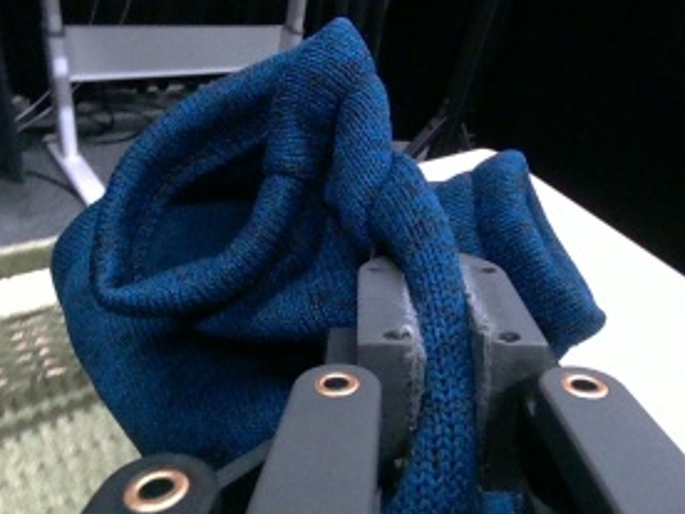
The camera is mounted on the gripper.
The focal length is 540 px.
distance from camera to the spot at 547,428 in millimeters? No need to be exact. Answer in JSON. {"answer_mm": 69}
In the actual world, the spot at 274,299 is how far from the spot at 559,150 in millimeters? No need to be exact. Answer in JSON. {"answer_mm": 1677}
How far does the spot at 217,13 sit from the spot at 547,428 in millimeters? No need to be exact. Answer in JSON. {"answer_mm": 2165}
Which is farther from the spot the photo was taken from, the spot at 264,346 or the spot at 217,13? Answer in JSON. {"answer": "spot at 217,13"}
